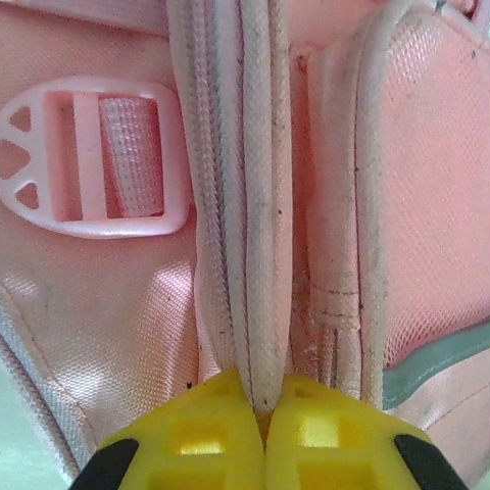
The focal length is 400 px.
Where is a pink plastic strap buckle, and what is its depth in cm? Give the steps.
Pixel: (21, 167)
Edge pixels: (84, 77), (89, 237)
Apparent span = √((89 − 84)² + (237 − 77)²) = 160 px
Real span ≈ 4.0 cm
Depth = focal length × real span / apparent span = 400 × 4.0 / 160 = 10.0 cm
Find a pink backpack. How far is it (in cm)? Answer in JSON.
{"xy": [147, 213], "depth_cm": 11.0}
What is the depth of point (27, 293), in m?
0.106
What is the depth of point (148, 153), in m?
0.107
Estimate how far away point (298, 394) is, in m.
0.079
